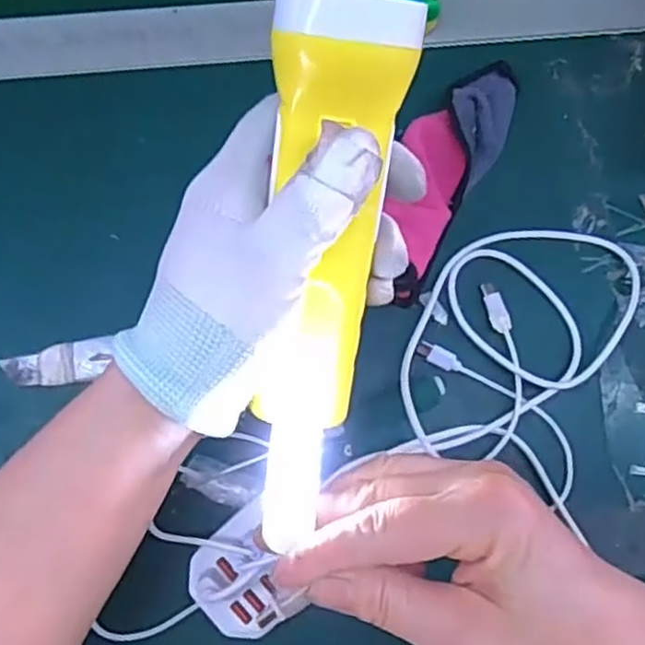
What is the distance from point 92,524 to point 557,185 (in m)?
0.318

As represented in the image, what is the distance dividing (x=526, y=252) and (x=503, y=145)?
6.6cm

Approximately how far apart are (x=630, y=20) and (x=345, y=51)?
29.3 cm

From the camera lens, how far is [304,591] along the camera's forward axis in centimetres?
26.3

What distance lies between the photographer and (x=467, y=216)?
16.26 inches

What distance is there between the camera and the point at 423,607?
253mm

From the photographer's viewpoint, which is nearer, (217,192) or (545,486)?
(217,192)

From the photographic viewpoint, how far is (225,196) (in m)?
0.255

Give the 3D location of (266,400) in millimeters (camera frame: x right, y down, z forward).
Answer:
(-22, 31, 284)

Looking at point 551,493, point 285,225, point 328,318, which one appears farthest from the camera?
point 551,493

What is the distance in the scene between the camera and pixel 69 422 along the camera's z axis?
26.1 centimetres

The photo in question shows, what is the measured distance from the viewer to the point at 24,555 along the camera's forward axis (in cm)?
25.1

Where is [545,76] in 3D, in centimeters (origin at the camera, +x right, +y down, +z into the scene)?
(13.8, -15.3, 43.4)

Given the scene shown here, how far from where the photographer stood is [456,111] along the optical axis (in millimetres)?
408

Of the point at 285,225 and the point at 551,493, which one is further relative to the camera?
the point at 551,493

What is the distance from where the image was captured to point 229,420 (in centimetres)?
28.7

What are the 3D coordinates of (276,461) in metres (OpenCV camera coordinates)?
(-0.018, 0.055, 0.282)

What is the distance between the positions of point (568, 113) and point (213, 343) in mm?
297

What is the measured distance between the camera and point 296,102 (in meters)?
0.248

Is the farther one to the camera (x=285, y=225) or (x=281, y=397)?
(x=281, y=397)

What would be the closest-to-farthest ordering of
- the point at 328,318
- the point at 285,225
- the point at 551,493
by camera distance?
the point at 285,225, the point at 328,318, the point at 551,493

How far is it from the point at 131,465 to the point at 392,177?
0.145 meters

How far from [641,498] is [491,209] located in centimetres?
18.0
